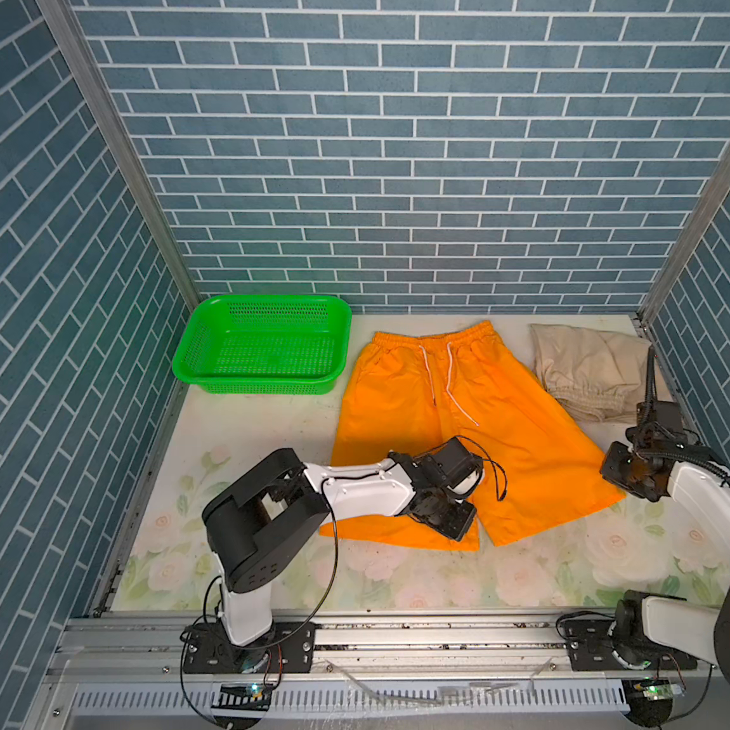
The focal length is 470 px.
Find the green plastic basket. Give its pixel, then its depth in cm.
(240, 344), 118.2 cm
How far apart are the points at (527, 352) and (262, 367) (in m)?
0.653
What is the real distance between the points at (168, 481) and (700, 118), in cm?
127.1
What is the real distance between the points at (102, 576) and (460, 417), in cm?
75.3
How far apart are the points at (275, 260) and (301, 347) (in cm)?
22.3
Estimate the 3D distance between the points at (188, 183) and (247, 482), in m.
0.766
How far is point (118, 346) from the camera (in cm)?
93.2
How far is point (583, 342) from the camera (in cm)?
115.0
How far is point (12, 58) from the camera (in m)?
0.689
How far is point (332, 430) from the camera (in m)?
1.024
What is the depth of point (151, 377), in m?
1.055
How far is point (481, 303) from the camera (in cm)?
126.6
